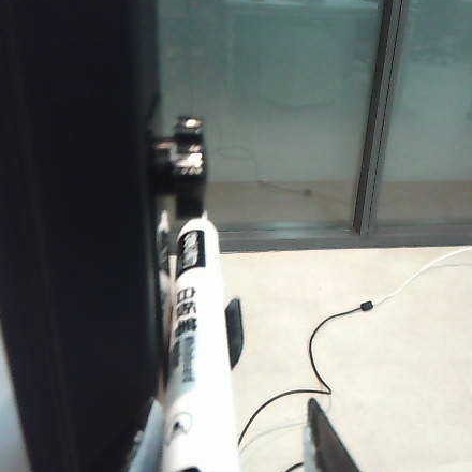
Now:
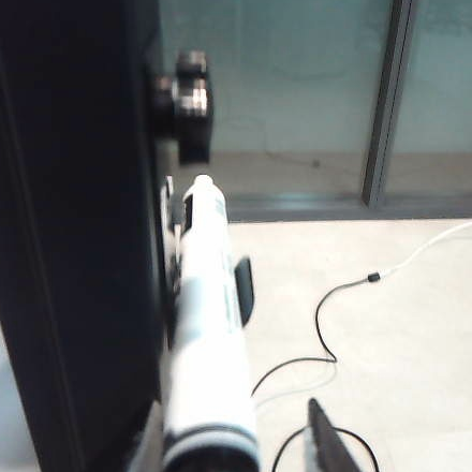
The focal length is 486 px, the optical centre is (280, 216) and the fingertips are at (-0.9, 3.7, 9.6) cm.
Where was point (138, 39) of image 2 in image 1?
[143, 112]
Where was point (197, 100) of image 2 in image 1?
[193, 161]
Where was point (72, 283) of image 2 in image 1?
[80, 321]
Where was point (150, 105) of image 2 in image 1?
[151, 166]
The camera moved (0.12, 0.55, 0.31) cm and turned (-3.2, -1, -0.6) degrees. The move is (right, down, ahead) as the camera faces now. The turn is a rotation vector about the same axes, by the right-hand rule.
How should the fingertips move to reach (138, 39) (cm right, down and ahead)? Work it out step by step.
Match in image 1: (143, 112)
Lens distortion: small
Without the rotation = (143, 112) rotated by (3.2, 1, 0.6) degrees = (152, 82)
Disparity in y = 82 - 39 = 43 px
Pixels from centre = 82 - 216 = -134 px
Depth = (focal length · move down - pixels from centre · move ahead) / disparity = (486 · 0.55 - (-134) · 0.31) / 43 = (267.3 - (-41.54)) / 43 = 308.84 / 43 = 7.2 cm
Right of the camera = (x - centre x) · depth / focal length = (138 - 280) · 7.2 / 486 = -2.1 cm
Down from the camera = (y - centre y) · depth / focal length = (39 - 216) · 7.2 / 486 = -2.6 cm
Offset = (right, down, depth) - fingertips = (-2.1, -2.6, 7.2) - (-0.9, 3.7, 9.6) = (-1.2, -6.3, -2.4) cm
Between the fingers? no
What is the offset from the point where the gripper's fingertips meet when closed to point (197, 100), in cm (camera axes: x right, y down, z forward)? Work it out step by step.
Match in image 1: (193, 161)
Lens distortion: small
Without the rotation = (193, 161) rotated by (3.2, 1, 0.6) degrees = (202, 133)
Disparity in y = 133 - 100 = 33 px
Pixels from centre = 133 - 216 = -83 px
Depth = (focal length · move down - pixels from centre · move ahead) / disparity = (486 · 0.55 - (-83) · 0.31) / 33 = (267.3 - (-25.73)) / 33 = 293.03 / 33 = 8.9 cm
Right of the camera = (x - centre x) · depth / focal length = (197 - 280) · 8.9 / 486 = -1.5 cm
Down from the camera = (y - centre y) · depth / focal length = (100 - 216) · 8.9 / 486 = -2.1 cm
Offset = (right, down, depth) - fingertips = (-1.5, -2.1, 8.9) - (-0.9, 3.7, 9.6) = (-0.6, -5.8, -0.7) cm
Between the fingers? no
